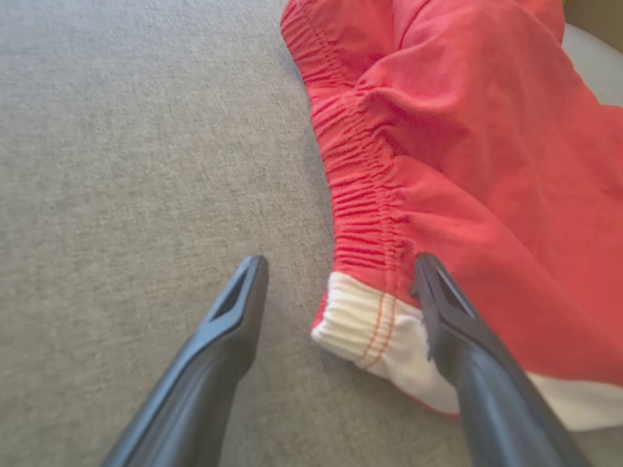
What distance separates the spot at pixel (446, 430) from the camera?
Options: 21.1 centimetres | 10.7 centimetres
10.7 centimetres

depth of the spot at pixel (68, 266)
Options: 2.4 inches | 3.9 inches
3.9 inches

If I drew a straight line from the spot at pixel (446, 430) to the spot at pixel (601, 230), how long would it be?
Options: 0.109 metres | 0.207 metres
0.109 metres

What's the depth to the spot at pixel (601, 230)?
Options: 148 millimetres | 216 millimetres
148 millimetres

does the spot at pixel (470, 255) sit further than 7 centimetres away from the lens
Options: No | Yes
Yes

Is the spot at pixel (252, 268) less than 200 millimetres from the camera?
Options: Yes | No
Yes

